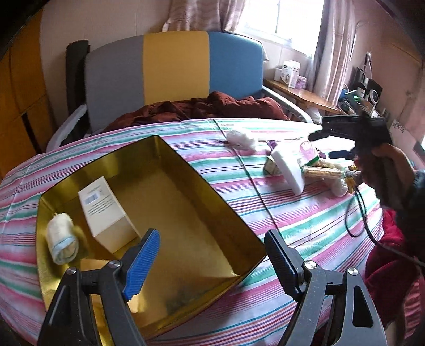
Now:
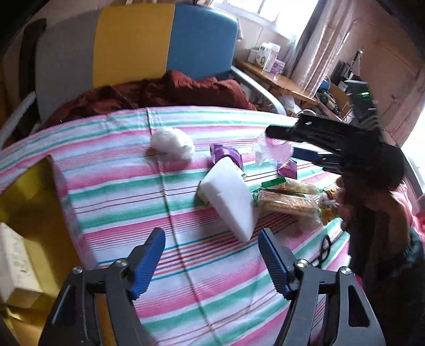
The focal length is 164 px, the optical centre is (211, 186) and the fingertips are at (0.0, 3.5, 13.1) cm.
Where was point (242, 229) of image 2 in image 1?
[298, 185]
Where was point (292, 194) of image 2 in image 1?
[325, 167]
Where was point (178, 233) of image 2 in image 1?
[258, 188]
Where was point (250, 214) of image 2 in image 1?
[301, 178]
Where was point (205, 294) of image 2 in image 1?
[281, 224]
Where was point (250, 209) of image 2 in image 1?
[301, 174]
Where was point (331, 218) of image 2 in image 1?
[354, 185]
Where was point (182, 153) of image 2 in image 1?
[250, 144]
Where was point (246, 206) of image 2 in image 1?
[298, 171]
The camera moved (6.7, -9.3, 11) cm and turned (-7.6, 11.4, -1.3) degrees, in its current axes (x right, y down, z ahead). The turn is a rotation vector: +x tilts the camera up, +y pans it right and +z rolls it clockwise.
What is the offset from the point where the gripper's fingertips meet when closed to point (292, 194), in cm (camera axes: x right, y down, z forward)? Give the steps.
Match in image 1: (325, 167)
Lens distortion: too large to triangulate
Depth by eye ≈ 23.4 cm
Right of the camera ≈ 12.7 cm
Down from the camera ≈ 1.2 cm
From the fingertips = (right, down, depth) − fingertips = (12.7, 1.2, 23.4) − (0.0, 3.5, 13.1) = (12.7, -2.3, 10.3) cm
Would the fingertips close on that exact spot? no
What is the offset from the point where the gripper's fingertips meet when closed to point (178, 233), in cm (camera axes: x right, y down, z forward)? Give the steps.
Match in image 1: (258, 188)
Lens distortion: small
Corrected for the turn = (258, 188) rotated by (7.6, -11.4, 1.3) degrees = (225, 167)
Parallax in y = 167 − 233 = -66 px
Pixels from centre = 167 − 186 = -19 px
Depth = (focal length × move down − pixels from centre × move ahead) / parallax = (164 × (-9.3) − (-19) × 11) / (-66) = (-1525.2 − (-209)) / (-66) = -1316.2 / (-66) = 19.9 cm
Right of the camera ≈ -4.2 cm
Down from the camera ≈ 6.0 cm
From the fingertips = (right, down, depth) − fingertips = (-4.2, 6.0, 19.9) − (0.0, 3.5, 13.1) = (-4.2, 2.5, 6.8) cm
Would the fingertips close on that exact spot? no
